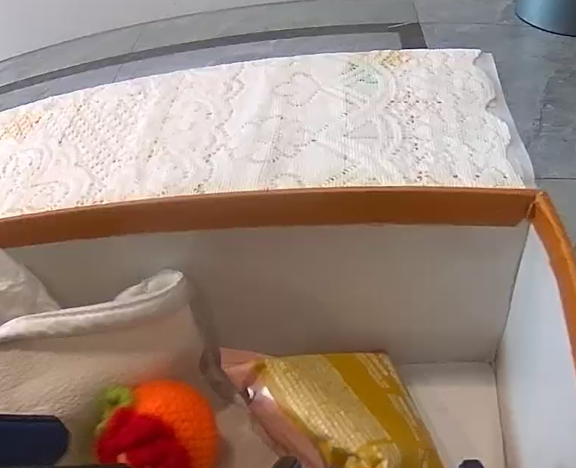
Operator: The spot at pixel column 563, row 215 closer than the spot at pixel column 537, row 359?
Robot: No
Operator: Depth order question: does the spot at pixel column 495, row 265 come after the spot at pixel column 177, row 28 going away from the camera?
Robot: No
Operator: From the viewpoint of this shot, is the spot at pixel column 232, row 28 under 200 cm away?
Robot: Yes
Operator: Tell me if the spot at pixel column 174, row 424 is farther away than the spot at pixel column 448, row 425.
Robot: No
